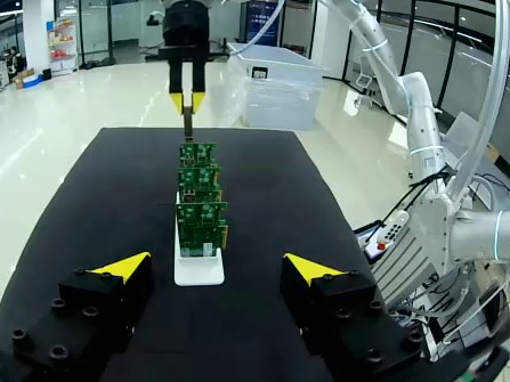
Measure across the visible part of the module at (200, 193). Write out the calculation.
True span ≈ 18.9 cm
Edge pixels: (198, 144), (203, 256)
Span in the image = √((203 − 198)² + (256 − 144)²) = 112 px
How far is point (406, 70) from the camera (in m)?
3.226
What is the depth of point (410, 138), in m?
0.603
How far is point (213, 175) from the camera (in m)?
0.369
